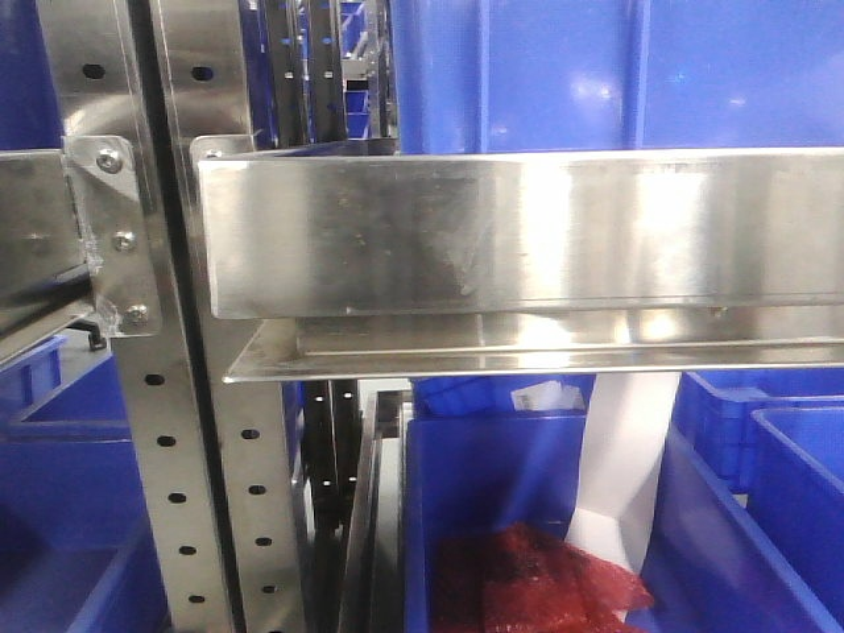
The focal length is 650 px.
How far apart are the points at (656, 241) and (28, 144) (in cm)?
51.4
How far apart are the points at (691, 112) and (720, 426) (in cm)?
83.8
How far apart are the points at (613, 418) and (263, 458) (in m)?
0.55
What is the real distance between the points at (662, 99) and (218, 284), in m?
0.21
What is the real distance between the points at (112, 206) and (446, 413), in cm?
62.7
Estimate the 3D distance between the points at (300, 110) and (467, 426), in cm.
54.7
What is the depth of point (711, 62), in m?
0.28
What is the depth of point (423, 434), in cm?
90.0
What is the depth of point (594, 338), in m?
0.33
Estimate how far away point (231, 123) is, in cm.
38.7
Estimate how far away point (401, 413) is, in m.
1.41
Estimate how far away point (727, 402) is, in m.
0.98
